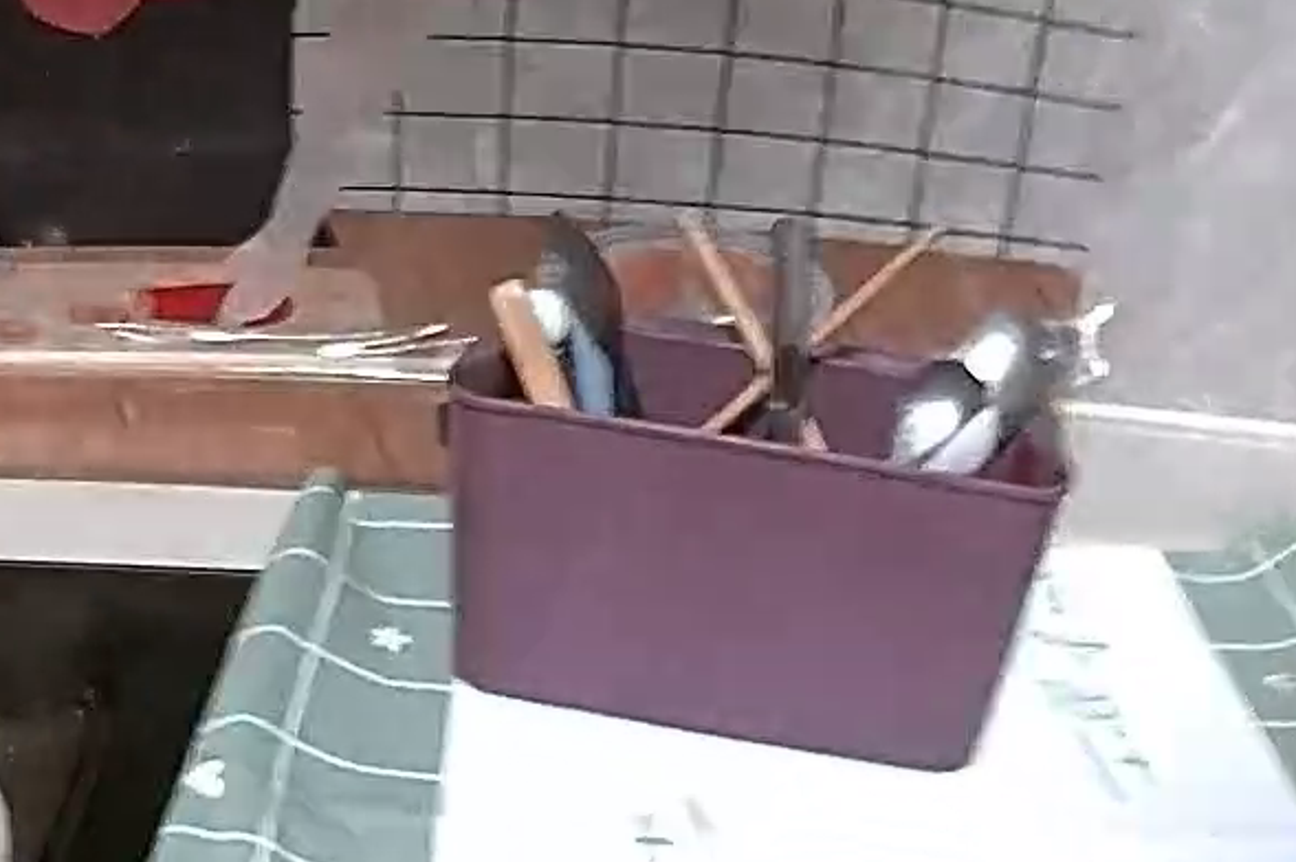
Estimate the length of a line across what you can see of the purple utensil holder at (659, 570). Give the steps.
Physical span: about 17.8 cm
Edge pixels: (449, 486), (1029, 583)
Span in the image = sqrt((1029 - 449)^2 + (583 - 486)^2) = 588 px
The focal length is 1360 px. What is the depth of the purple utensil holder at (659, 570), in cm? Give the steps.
Distance from the camera = focal length * physical span / span in the image = 1360 * 17.8 / 588 = 41.2 cm
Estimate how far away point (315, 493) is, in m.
0.523
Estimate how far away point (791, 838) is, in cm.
39.7
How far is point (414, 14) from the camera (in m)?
0.461
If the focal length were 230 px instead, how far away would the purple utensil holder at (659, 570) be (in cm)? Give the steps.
Distance from the camera = focal length * physical span / span in the image = 230 * 17.8 / 588 = 7.0 cm
